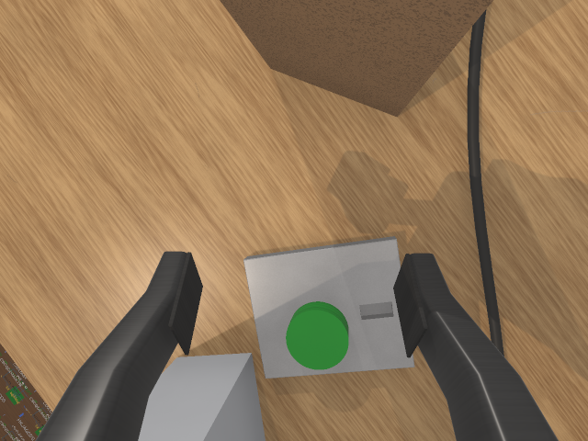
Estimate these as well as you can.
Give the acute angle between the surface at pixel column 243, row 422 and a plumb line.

about 0 degrees

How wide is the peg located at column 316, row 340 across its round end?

about 37 mm

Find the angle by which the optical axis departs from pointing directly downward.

about 11 degrees

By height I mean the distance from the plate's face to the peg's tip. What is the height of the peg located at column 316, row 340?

about 14 mm

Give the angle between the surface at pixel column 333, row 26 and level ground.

about 90 degrees

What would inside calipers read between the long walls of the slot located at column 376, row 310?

about 9 mm

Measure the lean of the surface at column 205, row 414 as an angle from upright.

about 0 degrees

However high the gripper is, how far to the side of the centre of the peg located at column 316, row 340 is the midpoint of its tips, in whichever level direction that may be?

about 59 mm

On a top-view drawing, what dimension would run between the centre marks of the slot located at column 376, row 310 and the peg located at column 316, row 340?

about 37 mm

